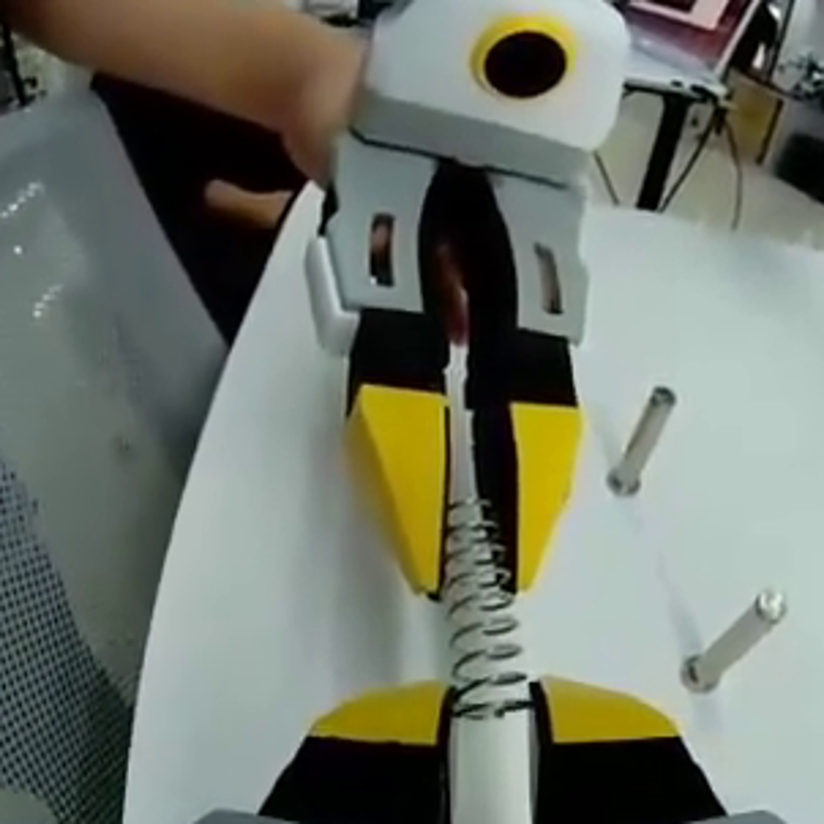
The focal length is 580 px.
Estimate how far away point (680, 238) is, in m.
0.535
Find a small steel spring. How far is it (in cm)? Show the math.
Location: (489, 688)
Edges: (446, 612), (512, 606)
Size in the image = √((512 − 446)² + (612 − 606)²) = 66 px
Real size ≈ 1.5 cm
Distance = focal length × real size / size in the image = 580 × 1.5 / 66 = 13.2 cm
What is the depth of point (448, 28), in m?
0.122
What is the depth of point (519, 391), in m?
0.148
